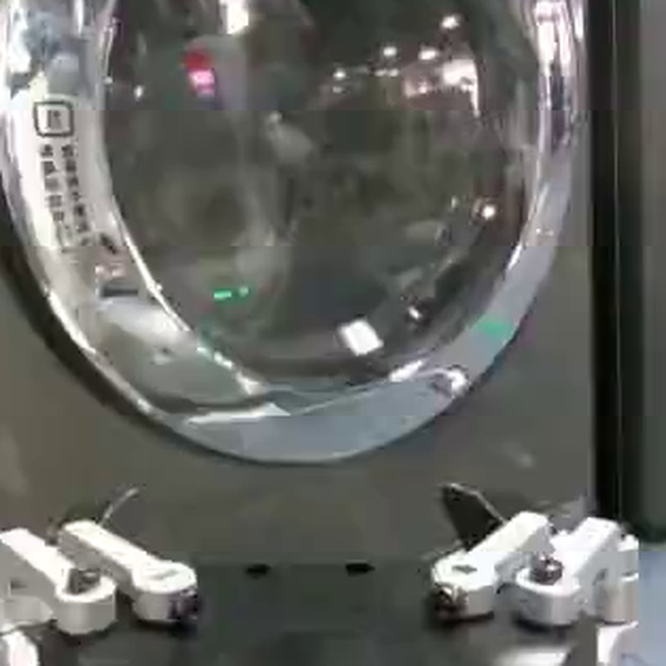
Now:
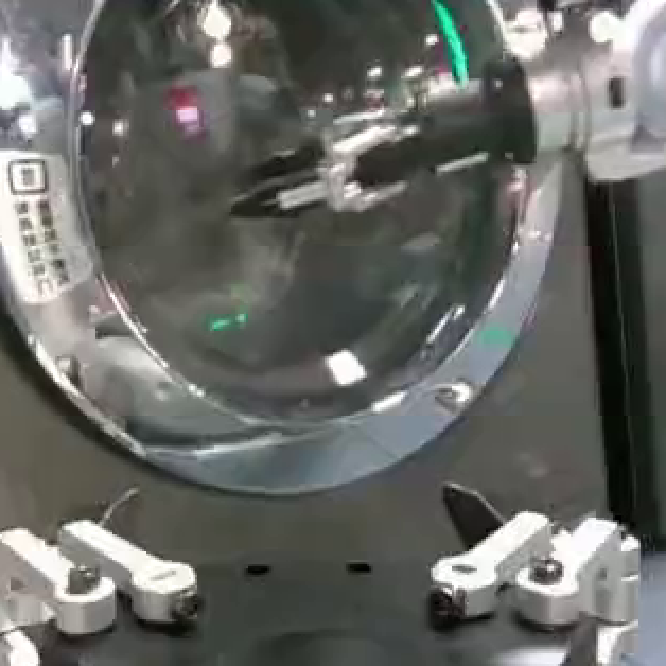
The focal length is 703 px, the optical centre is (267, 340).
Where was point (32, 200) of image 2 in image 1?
[57, 143]
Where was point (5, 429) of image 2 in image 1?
[11, 382]
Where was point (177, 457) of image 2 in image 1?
[186, 418]
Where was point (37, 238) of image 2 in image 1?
[59, 183]
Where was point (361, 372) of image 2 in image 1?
[370, 345]
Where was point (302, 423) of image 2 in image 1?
[311, 392]
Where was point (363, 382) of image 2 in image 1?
[372, 356]
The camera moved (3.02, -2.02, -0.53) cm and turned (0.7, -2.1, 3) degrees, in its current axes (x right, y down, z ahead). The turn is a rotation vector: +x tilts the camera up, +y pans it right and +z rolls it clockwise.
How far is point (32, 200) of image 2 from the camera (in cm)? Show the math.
Match in image 1: (57, 143)
Lens distortion: small
With the camera's turn undone = (57, 143) rotated by (-0.7, 2.1, -3) degrees = (76, 165)
Disparity in x = 76 - 32 = 44 px
Pixels from centre = 76 - 267 = -191 px
Depth = (focal length × move right - pixels from centre × move ahead) / disparity = (703 × 3.02 - (-191) × (-0.53)) / 44 = (2123.06 - 101.23) / 44 = 2021.83 / 44 = 46.0 cm
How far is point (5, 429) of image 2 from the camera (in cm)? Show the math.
Match in image 1: (11, 382)
Lens distortion: small
With the camera's turn undone = (11, 382) rotated by (-0.7, 2.1, -3) degrees = (42, 403)
Disparity in x = 42 - 5 = 37 px
Pixels from centre = 42 - 267 = -225 px
Depth = (focal length × move right - pixels from centre × move ahead) / disparity = (703 × 3.02 - (-225) × (-0.53)) / 37 = (2123.06 - 119.25) / 37 = 2003.81 / 37 = 54.2 cm
